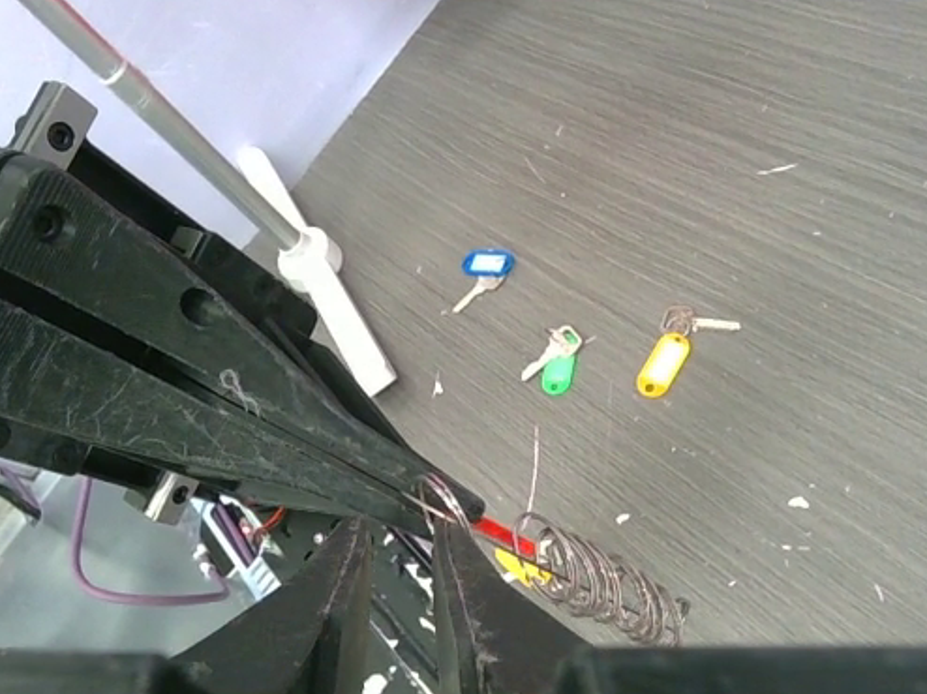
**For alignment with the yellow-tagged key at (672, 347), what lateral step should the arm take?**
right by 183 millimeters

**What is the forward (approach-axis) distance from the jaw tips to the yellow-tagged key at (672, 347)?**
296 millimeters

